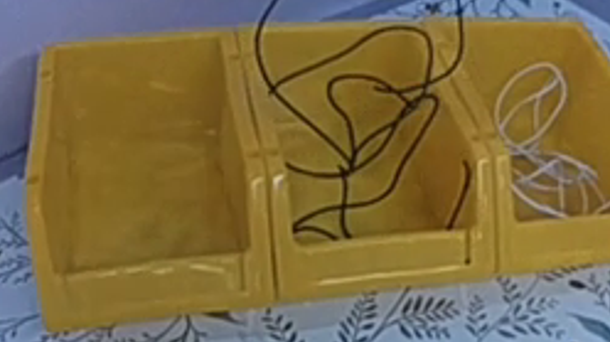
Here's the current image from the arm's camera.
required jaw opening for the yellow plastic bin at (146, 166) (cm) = 12.0
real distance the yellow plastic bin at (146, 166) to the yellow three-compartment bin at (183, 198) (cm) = 3.8
